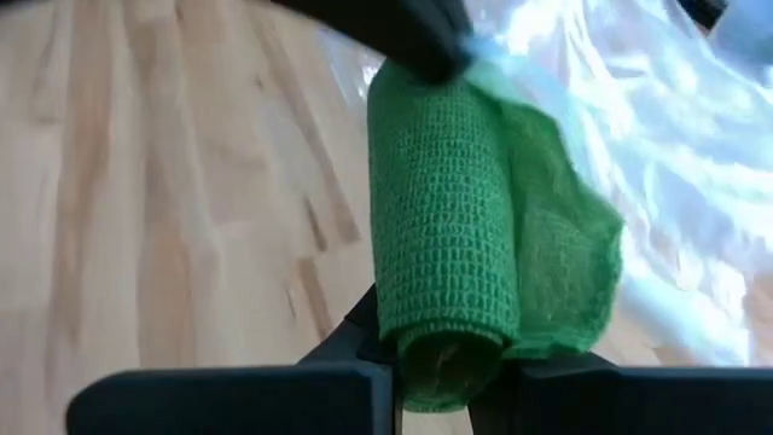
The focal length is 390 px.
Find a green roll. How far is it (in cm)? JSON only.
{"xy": [498, 233], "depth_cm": 7.5}
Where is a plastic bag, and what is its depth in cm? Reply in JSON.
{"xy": [664, 115], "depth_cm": 32.2}
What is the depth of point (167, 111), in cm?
30.6
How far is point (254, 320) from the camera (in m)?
0.218
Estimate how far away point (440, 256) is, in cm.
7.1
